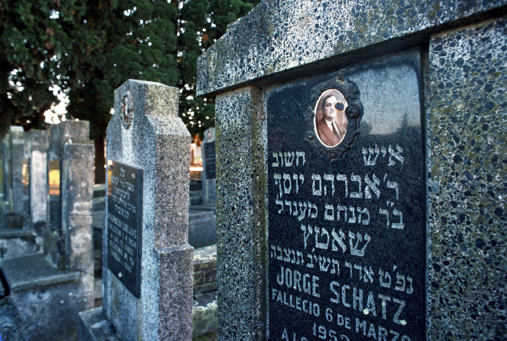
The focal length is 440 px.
How far does the camera sit from the granite headstone at (209, 168)? Answer in metres. Number only. 4.37
How far does the camera sit from the small plaque on distant grave at (125, 224)? Answer in metres. Number only. 1.81
How far does the camera sit from the surface at (293, 293)? Answer in metres. Number only. 1.08
